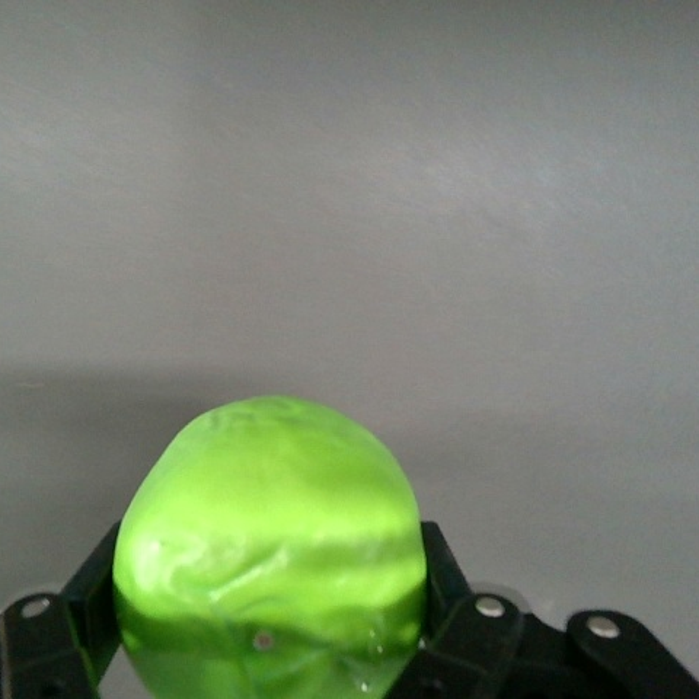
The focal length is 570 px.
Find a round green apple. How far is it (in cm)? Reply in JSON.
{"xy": [271, 554], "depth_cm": 11.2}
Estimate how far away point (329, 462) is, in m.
0.12
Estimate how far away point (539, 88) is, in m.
0.26
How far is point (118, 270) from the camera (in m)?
0.27
